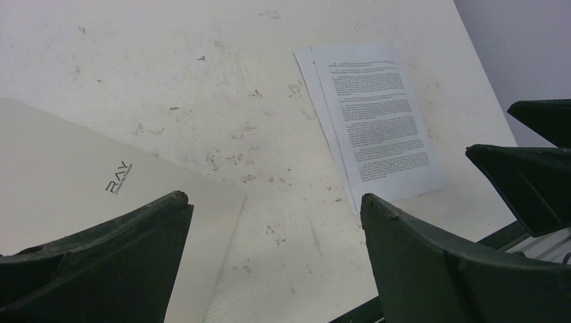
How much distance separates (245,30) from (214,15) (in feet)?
0.173

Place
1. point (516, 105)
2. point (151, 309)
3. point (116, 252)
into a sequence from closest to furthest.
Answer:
point (116, 252) < point (151, 309) < point (516, 105)

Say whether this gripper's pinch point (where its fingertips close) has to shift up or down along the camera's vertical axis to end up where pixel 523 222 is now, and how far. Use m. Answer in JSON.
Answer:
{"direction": "down", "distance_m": 0.027}

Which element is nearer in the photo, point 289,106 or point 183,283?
point 183,283

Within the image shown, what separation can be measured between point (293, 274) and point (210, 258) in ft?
0.383

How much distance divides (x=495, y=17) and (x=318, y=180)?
633 millimetres

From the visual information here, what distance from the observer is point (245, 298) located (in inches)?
14.72

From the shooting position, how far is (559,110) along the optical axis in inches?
10.07

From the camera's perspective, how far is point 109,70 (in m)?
0.382

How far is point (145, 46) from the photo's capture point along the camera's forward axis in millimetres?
408

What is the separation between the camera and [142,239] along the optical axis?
0.099 m

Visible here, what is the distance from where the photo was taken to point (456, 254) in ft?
0.234

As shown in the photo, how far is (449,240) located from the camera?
0.085 metres

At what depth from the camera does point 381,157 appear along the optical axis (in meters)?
0.509

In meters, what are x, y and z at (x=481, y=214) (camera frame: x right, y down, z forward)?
(0.386, 0.096, 0.565)

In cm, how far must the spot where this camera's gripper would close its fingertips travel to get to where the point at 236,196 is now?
25.8

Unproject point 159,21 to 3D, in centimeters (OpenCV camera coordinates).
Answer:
(-18.3, -21.1, 42.5)

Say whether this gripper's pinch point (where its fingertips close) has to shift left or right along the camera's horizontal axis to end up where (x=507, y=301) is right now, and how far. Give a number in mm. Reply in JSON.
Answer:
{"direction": "right", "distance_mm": 46}

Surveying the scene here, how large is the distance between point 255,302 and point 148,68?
349 millimetres

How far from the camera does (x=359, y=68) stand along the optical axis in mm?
542

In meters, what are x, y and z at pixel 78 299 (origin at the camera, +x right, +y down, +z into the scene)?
(-0.050, 0.032, 0.070)

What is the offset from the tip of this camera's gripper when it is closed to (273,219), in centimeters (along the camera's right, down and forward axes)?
(-0.9, 5.9, 26.4)

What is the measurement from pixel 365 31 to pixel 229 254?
1.597ft

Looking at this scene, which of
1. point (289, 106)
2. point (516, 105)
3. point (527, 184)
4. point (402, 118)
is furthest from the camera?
point (402, 118)

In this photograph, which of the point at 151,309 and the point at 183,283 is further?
the point at 183,283

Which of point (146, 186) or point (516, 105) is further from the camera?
point (146, 186)

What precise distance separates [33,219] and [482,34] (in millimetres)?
952
